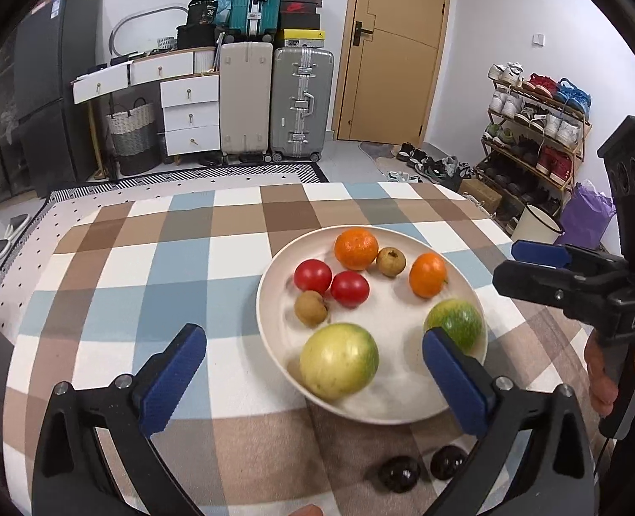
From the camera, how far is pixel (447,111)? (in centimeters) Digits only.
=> 217.7
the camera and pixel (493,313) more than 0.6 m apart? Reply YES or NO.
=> NO
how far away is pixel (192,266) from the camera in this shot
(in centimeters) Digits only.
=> 25.8
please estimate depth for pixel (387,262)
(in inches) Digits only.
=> 10.2
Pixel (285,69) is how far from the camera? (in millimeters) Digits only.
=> 1436
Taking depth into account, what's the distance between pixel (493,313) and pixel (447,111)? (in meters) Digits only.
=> 2.768
